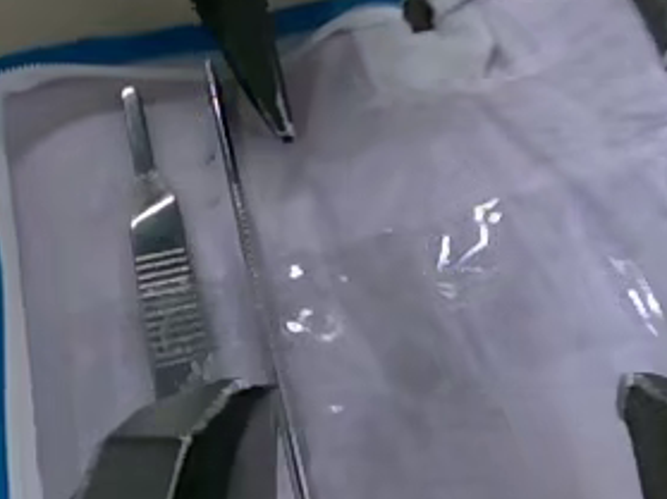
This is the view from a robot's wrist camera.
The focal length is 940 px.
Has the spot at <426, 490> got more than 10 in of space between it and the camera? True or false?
False.
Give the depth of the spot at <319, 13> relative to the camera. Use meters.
0.202
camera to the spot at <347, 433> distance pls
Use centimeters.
14.3
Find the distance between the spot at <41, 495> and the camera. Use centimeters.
14.1
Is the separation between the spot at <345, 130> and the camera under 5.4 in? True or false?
False.
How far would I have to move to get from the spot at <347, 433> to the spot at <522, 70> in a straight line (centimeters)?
8.8
